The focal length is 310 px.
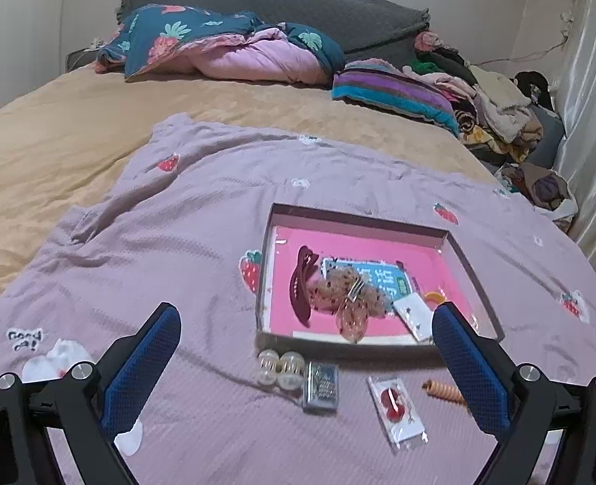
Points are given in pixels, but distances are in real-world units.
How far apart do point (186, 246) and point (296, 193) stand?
0.225 metres

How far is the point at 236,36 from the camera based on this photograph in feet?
3.511

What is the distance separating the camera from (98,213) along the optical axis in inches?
14.52

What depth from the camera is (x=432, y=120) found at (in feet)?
3.971

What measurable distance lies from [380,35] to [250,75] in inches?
45.11

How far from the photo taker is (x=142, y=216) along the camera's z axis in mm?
389

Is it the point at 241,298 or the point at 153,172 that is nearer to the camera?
the point at 241,298

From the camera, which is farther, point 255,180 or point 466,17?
point 466,17

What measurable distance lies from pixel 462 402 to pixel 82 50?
2.739 m

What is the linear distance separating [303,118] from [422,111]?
62.3cm

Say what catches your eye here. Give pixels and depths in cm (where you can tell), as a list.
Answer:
- spotted bow clip (345, 299): 34.8 cm
- orange spiral clip (444, 391): 28.5 cm
- bunched quilt (224, 47): 106.5 cm
- shallow pink-lined box (466, 272): 42.7 cm
- tan bed (28, 153)
- cherry earring packet (398, 408): 26.0 cm

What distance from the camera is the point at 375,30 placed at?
1.677 meters

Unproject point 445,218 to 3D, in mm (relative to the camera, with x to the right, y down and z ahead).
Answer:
(300, -46, 581)

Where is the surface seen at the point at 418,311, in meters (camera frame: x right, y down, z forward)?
(0.149, 0.088, 0.363)

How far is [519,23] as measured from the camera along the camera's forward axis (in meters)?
1.591

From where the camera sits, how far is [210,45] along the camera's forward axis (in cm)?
102.5

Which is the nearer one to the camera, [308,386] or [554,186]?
[308,386]

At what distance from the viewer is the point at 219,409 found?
248 mm
